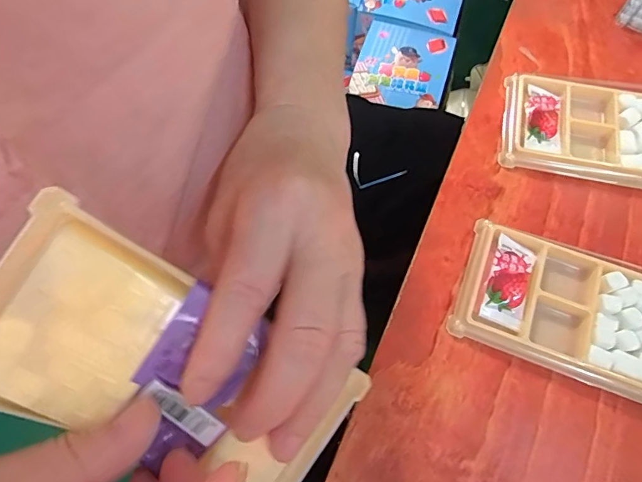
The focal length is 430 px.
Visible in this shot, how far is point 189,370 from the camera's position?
152mm

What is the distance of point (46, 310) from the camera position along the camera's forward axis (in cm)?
14.5

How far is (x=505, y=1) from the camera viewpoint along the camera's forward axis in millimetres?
1264

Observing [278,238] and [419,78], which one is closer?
[278,238]

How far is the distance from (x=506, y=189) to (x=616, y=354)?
4.79 inches

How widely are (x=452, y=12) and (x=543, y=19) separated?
0.427m

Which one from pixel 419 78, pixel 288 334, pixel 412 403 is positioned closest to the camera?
pixel 288 334

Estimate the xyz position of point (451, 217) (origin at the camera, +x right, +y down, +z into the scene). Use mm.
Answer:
(89, -16, 294)

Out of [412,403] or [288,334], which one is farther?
[412,403]

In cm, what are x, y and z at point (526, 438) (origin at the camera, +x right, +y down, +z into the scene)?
(11.6, 11.1, 24.3)

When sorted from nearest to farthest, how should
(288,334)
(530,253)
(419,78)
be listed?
(288,334)
(530,253)
(419,78)

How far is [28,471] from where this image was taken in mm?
131

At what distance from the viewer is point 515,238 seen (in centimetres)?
27.6

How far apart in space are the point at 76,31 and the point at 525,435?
0.949 ft

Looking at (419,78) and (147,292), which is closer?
(147,292)

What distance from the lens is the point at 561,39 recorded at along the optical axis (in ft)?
1.151

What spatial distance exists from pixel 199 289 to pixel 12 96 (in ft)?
0.304

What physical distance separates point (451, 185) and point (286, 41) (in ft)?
0.480

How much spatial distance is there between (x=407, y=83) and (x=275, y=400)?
621 millimetres

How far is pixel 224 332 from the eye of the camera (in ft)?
0.492

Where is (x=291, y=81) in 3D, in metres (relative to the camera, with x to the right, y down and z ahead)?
(-0.016, -0.085, 0.230)

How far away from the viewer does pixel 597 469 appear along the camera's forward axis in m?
0.237

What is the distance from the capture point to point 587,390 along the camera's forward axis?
250 mm
